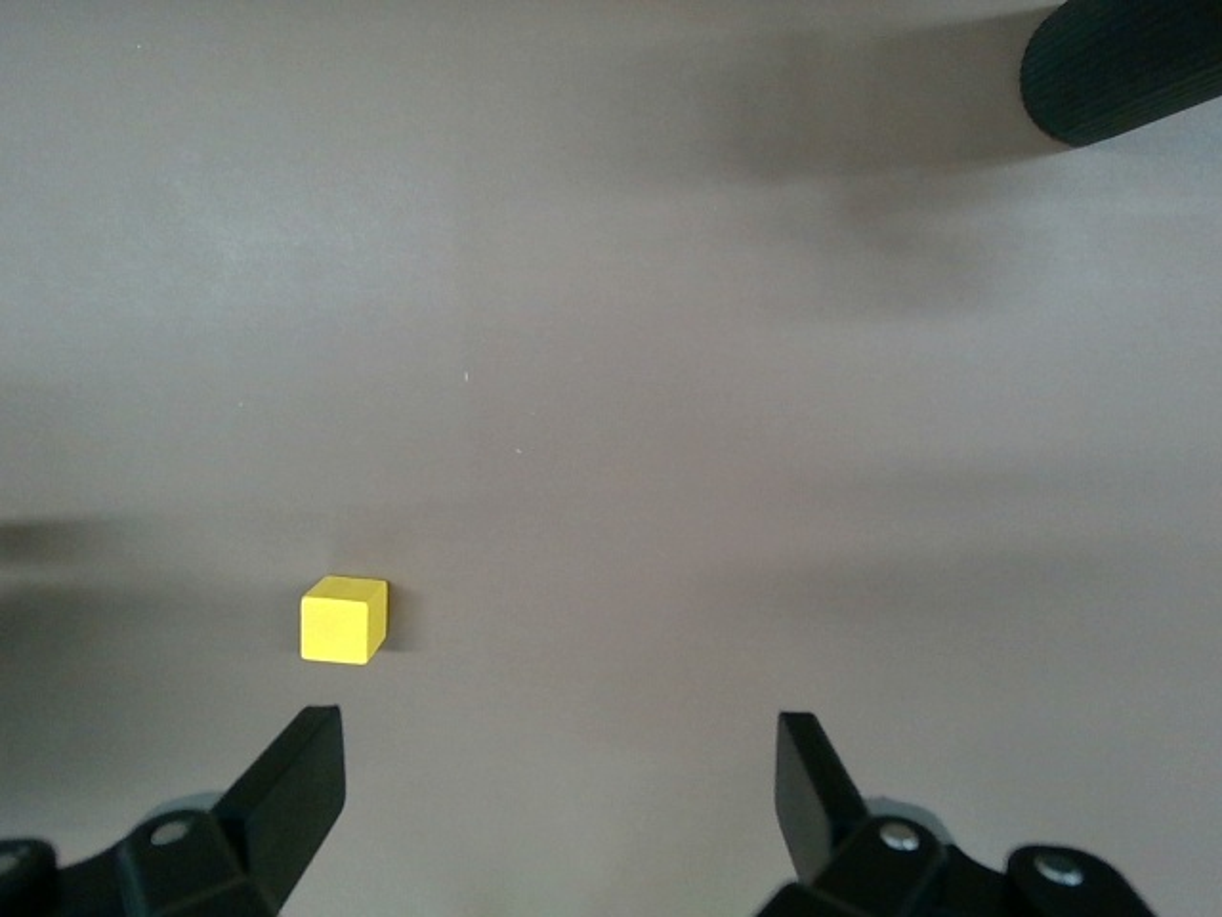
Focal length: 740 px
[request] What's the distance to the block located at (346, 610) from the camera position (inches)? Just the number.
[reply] 21.0
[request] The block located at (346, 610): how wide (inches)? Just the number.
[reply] 2.4
